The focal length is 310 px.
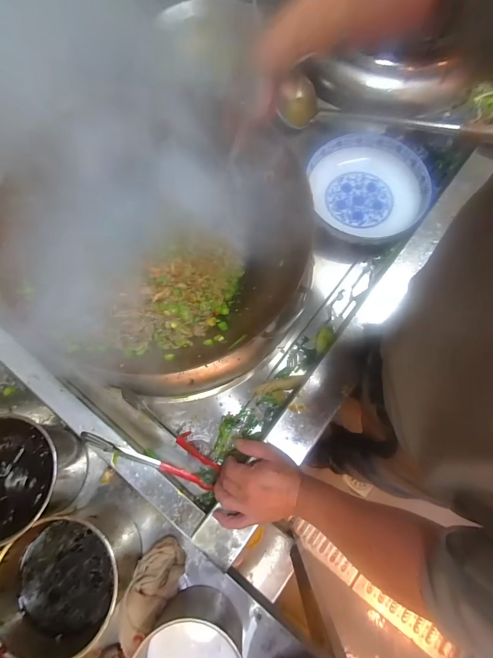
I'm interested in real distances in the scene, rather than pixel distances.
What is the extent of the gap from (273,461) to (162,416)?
21.9 cm

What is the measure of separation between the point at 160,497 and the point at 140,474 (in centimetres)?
4.8

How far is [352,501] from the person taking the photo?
37.2 cm

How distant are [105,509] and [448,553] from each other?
1.478 ft

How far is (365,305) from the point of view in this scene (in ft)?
1.804

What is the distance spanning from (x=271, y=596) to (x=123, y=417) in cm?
75.6

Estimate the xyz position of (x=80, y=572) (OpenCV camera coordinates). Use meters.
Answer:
(-0.218, 0.320, 0.396)

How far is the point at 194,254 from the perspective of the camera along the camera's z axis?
0.559 m

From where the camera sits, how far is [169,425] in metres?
0.541

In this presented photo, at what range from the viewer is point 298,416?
0.483m

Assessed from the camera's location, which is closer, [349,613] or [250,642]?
[250,642]

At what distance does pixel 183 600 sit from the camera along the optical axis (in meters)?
0.425

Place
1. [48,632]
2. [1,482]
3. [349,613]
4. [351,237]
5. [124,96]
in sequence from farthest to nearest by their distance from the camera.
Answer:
[349,613] > [124,96] > [351,237] > [1,482] > [48,632]

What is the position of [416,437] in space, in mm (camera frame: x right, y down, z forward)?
(162, 104, 288)

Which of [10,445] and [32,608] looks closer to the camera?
[32,608]

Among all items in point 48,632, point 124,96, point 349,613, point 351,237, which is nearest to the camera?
point 48,632

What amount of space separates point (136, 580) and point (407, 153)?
86.5 cm

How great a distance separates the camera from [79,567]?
0.398m

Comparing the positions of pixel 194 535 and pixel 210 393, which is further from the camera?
pixel 210 393

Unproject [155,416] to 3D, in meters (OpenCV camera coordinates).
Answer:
(-0.161, 0.157, 0.543)

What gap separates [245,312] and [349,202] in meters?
0.347

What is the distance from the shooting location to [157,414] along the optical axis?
0.544 metres

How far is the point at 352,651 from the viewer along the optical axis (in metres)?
1.037
